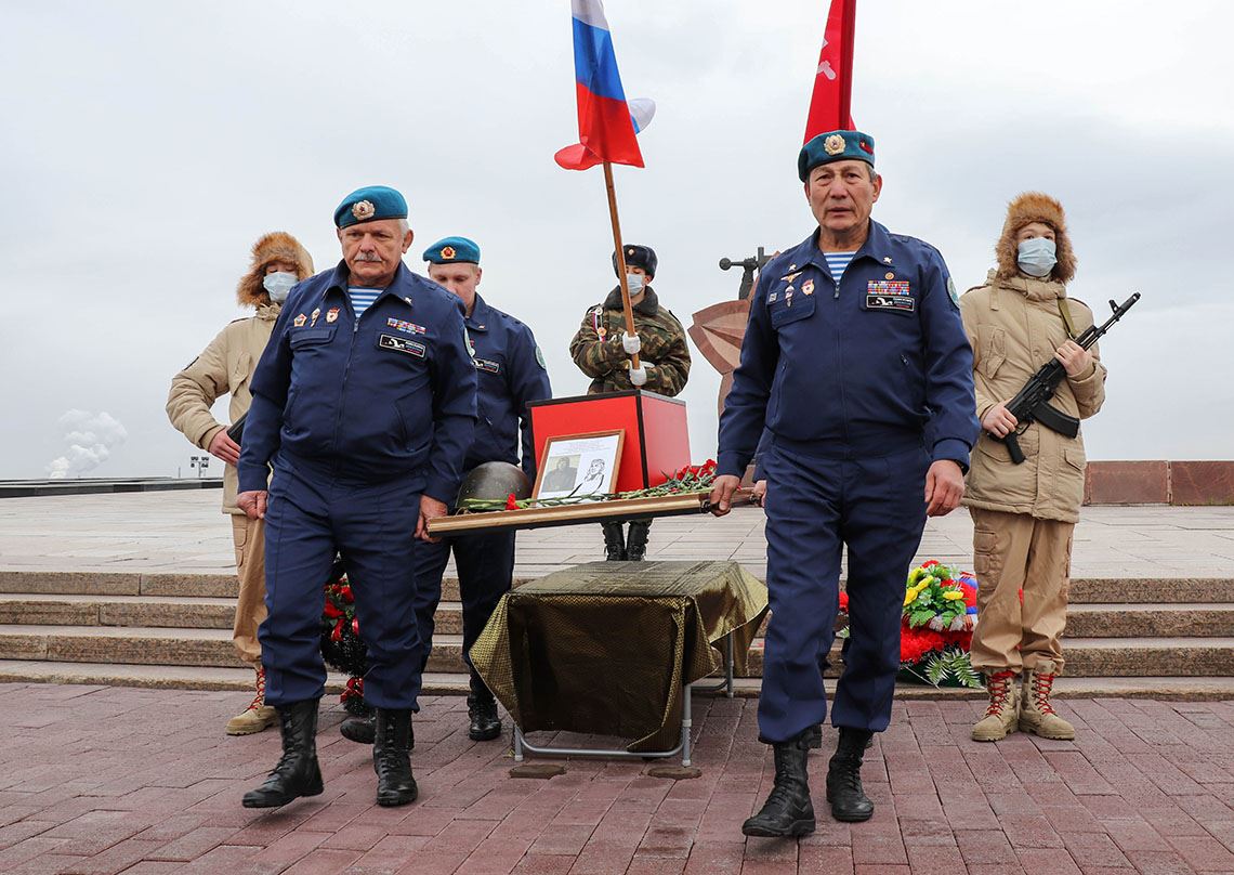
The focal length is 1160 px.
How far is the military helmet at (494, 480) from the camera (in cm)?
426.6
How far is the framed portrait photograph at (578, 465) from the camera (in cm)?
424.2
